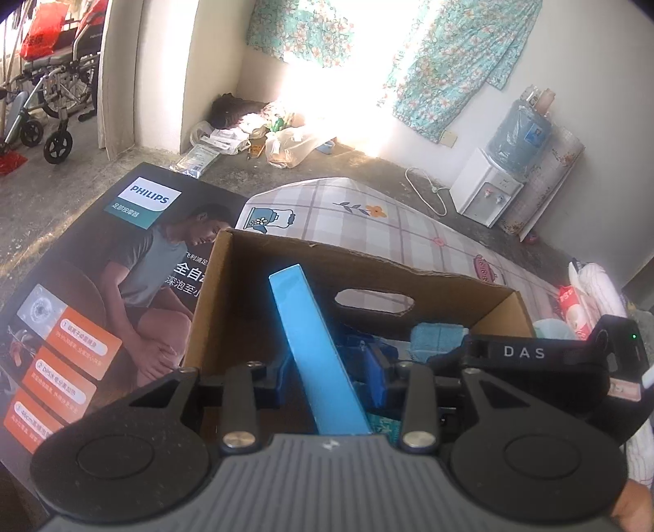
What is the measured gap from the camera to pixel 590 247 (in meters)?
1.683

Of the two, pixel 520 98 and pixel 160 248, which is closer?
pixel 160 248

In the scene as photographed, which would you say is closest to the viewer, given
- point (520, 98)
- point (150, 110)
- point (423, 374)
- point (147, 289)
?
point (423, 374)

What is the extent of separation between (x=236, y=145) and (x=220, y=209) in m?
1.049

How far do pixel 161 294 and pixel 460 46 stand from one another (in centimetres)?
171.2

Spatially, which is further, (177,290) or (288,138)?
(288,138)

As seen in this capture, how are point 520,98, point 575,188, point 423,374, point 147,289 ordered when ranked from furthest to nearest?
point 575,188 > point 520,98 > point 147,289 > point 423,374

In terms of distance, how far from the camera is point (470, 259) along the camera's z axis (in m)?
0.506

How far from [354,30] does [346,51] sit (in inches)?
5.37

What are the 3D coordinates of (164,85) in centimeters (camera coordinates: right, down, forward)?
(-70.5, -82.3, 95.6)

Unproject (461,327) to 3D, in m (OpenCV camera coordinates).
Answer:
(0.137, 0.050, 0.294)

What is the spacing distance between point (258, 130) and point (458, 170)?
3.949 feet

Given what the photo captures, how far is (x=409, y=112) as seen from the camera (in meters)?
1.480

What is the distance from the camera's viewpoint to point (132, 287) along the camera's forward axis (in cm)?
32.4

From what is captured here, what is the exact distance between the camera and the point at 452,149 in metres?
1.602

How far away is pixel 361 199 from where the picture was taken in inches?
20.10

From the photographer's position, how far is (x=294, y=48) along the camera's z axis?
124.5 cm

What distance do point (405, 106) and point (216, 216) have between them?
145.4cm

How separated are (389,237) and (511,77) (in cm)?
155.6

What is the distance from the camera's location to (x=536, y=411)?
62mm

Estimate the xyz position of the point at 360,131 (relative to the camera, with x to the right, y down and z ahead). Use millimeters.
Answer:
(175, -865, 1626)

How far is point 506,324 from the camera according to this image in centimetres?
28.0

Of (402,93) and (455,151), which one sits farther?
(455,151)
